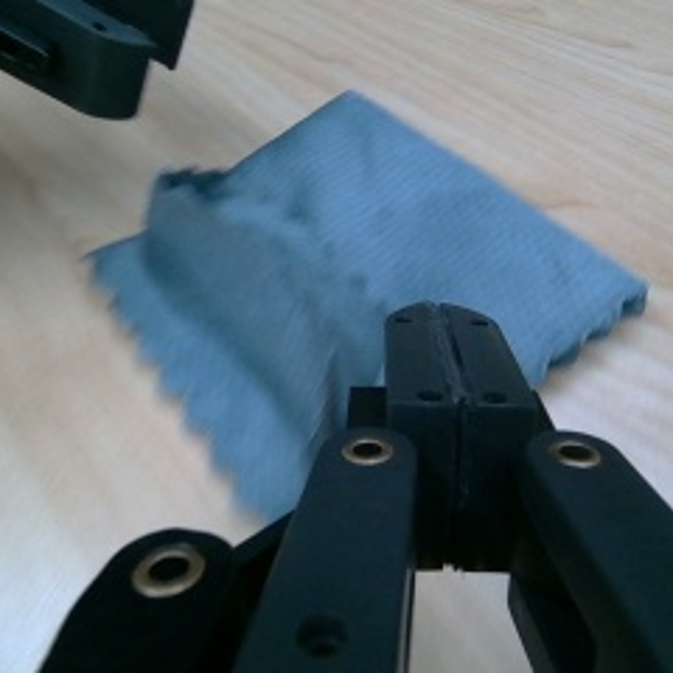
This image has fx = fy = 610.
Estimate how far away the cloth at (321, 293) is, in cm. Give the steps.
Real span ≈ 11.7 cm
Edge pixels: (162, 374), (515, 195)
Span in pixels = √((515 − 162)² + (374 − 195)²) = 396 px
Distance from the camera = focal length × real span / span in pixels = 610 × 11.7 / 396 = 18.0 cm
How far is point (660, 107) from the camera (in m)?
0.23
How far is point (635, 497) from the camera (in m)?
0.06
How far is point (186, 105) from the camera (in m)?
0.25
